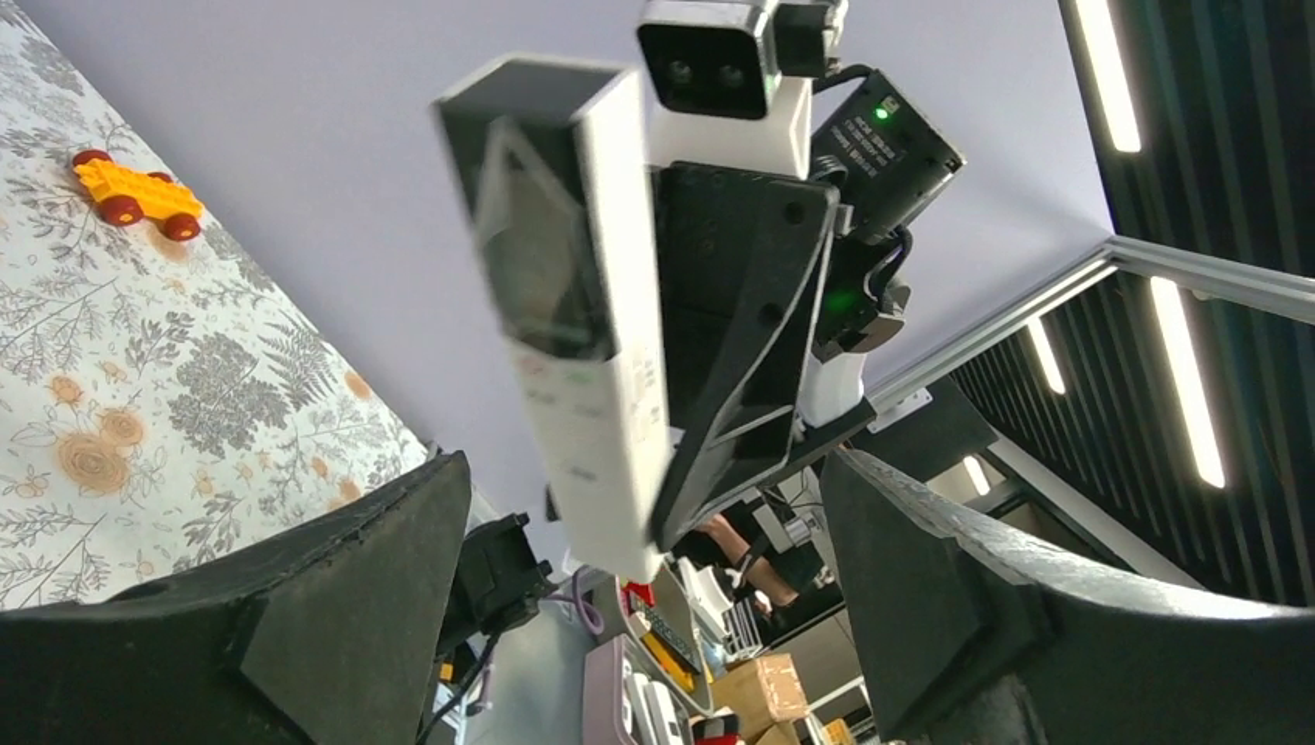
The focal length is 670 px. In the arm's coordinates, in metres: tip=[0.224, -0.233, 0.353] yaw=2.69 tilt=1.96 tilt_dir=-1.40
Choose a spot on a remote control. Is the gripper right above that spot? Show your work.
Remote control: pixel (577, 357)
Going straight down, the gripper lands: below the image
Offset right in the image ≈ -0.028 m
Offset up in the image ≈ -0.008 m (measured in the arm's xy plane; from this camera angle, the point appears above the landing spot)
Image right, in the arm's axes = (cos(yaw), sin(yaw)) = (cos(2.69), sin(2.69)) = (-0.900, 0.436)
Image up, in the arm's axes = (-sin(yaw), cos(yaw)) = (-0.436, -0.900)
Move = offset right × image right + offset up × image up = -0.028 × (-0.900, 0.436) + (-0.008) × (-0.436, -0.900) = (0.029, -0.005) m
Target = tip + move = (0.224, -0.233) + (0.029, -0.005) = (0.253, -0.238) m
Distance to move = √(0.029² + (-0.005)²) = 0.029 m
Lined up (within 0.02 m)? 0.029 ≥ 0.02, so no
